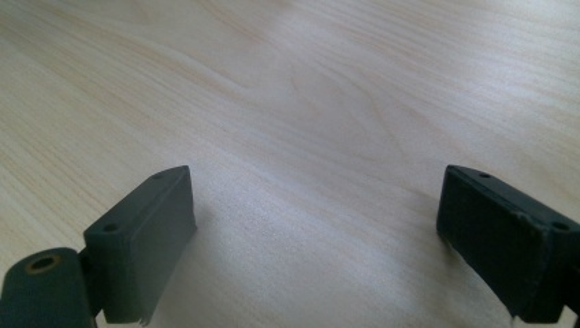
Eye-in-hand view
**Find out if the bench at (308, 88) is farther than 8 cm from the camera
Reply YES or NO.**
YES

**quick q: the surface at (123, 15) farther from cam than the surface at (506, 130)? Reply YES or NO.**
YES

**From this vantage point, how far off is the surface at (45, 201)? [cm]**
10.6 cm

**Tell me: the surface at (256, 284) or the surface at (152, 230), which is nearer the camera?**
the surface at (152, 230)

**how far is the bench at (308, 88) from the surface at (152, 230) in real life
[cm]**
8.8 cm

